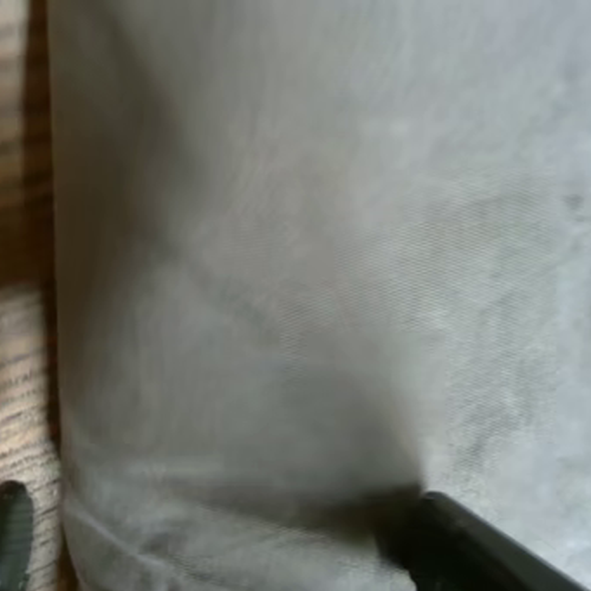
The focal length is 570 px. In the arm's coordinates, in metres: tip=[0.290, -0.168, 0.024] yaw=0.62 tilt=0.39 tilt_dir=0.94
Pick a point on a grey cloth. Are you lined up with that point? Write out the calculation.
Grey cloth: pixel (363, 262)
Going straight down, the gripper lands at: (191, 463)
Offset right in the picture ~ 0.037 m
Offset up in the picture ~ 0.036 m
Picture right, in the arm's axes = (cos(yaw), sin(yaw)) = (cos(0.62), sin(0.62)) = (0.814, 0.581)
Picture up, in the arm's axes = (-sin(yaw), cos(yaw)) = (-0.581, 0.814)
Move = offset right * picture right + offset up * picture up = 0.037 * (0.814, 0.581) + 0.036 * (-0.581, 0.814) = (0.009, 0.051) m
New position = tip + move = (0.290, -0.168) + (0.009, 0.051) = (0.299, -0.117) m
Distance to move = sqrt(0.009**2 + 0.051**2) = 0.052 m
Lined up (within 0.02 m)? 0.052 >= 0.02, so no
